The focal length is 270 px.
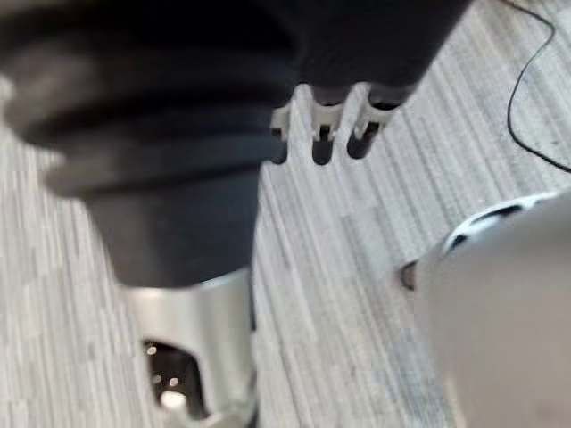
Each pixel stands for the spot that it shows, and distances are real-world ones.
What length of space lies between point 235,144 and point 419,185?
1.795ft

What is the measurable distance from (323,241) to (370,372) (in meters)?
0.27

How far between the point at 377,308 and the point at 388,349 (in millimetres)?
79

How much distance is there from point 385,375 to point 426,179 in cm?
38.5

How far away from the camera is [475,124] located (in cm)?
48.7

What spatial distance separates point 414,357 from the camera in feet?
1.64

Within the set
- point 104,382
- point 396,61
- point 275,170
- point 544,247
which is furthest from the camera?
point 104,382

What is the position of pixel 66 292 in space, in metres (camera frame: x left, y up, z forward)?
(0.782, -0.252, 0.989)

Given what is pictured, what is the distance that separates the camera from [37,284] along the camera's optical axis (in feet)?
3.55

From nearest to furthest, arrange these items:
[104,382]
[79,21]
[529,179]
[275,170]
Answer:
[79,21]
[529,179]
[275,170]
[104,382]

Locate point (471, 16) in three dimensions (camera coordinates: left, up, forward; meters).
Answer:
(-0.371, 0.400, 0.503)

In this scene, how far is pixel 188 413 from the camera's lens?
6.2cm

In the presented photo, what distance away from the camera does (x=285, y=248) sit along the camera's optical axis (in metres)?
0.62

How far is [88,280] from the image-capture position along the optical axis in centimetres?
93.8

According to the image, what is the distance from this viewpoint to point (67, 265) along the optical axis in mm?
1002

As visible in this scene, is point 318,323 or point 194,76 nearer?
point 194,76

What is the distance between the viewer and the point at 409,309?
1.666 feet

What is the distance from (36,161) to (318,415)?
1.49 metres

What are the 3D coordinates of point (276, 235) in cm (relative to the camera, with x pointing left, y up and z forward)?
(0.4, -2.6, 63.5)

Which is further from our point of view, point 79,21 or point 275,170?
point 275,170

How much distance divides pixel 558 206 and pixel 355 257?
40.1 centimetres

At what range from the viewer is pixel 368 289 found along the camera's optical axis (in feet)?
1.77

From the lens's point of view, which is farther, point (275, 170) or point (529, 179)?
point (275, 170)
